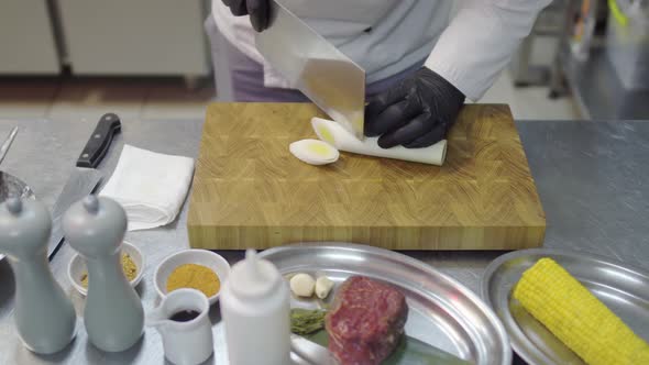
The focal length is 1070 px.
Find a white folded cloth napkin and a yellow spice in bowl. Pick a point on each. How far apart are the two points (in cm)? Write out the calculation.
White folded cloth napkin: pixel (150, 186), depth: about 146.6 cm
Yellow spice in bowl: pixel (194, 279), depth: about 131.2 cm
Offset in the image plane: about 13.9 cm
Depth offset = 146.6 - 131.2 = 15.4 cm
Straight-line distance = sqrt(offset in the image plane^2 + depth offset^2) = sqrt(13.9^2 + 15.4^2) = 20.7 cm
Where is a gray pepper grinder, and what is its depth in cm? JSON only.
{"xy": [105, 273], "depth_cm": 119.8}
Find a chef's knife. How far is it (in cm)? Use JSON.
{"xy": [83, 175], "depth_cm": 149.6}
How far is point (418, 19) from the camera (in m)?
1.634
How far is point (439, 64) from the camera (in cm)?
151.5
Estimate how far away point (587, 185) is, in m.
1.513
